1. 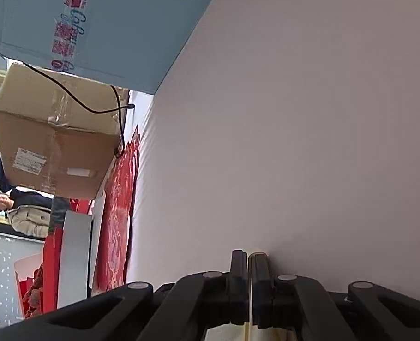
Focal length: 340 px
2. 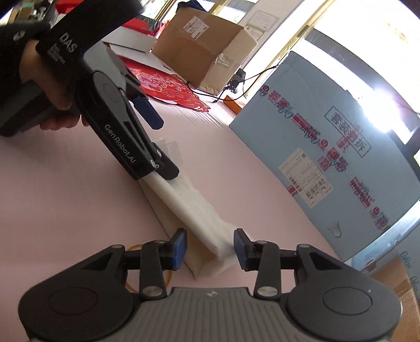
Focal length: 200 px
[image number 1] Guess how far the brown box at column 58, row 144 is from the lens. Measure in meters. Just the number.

0.700

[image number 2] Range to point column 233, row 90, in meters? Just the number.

0.976

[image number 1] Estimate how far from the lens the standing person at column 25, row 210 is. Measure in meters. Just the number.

3.334

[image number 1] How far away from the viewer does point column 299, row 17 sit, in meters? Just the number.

0.180

